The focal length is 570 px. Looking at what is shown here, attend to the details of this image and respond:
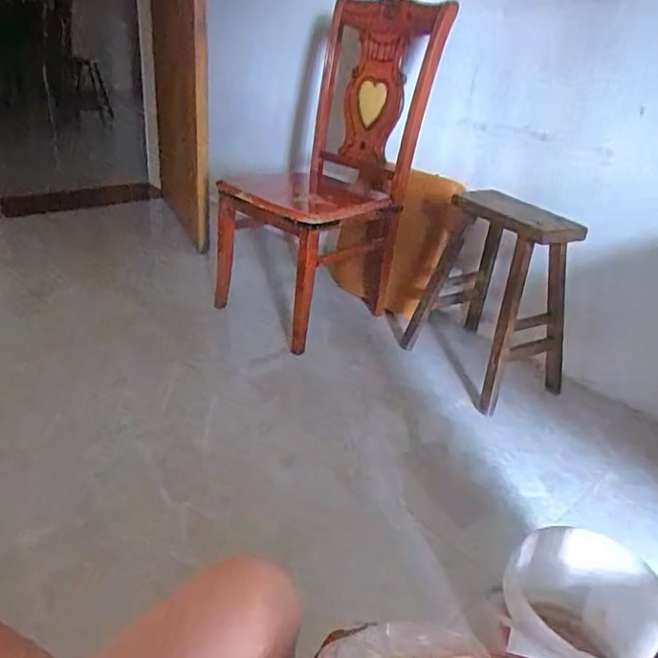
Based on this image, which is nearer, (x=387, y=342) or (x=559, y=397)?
(x=559, y=397)

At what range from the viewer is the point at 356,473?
132.2cm

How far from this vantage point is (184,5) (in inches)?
86.91

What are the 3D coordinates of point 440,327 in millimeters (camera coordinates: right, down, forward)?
(428, -6, 2172)

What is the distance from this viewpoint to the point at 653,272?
155.8 centimetres

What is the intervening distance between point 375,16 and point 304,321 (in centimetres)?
112.2

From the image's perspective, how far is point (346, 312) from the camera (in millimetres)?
2012

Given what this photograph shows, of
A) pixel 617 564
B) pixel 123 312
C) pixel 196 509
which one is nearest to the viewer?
pixel 617 564

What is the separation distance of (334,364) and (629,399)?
97.7cm

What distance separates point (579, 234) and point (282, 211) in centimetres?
80.9

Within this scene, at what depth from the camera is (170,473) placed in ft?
4.171

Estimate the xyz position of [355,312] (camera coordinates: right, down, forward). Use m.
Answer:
(0.093, -0.059, 2.004)

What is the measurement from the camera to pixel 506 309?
5.126 feet

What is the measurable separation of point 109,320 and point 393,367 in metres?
1.099

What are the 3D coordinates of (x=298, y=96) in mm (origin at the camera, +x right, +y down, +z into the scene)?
(-122, -940, 2281)

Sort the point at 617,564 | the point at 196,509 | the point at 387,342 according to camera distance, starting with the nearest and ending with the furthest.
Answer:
the point at 617,564, the point at 196,509, the point at 387,342

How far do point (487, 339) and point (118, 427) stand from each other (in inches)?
52.20

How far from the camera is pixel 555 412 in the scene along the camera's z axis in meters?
1.701

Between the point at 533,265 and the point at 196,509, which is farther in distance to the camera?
the point at 533,265

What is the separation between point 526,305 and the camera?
1.500m

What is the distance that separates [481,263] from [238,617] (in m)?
1.533

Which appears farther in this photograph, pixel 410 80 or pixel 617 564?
pixel 410 80

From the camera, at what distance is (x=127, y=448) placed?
52.86 inches
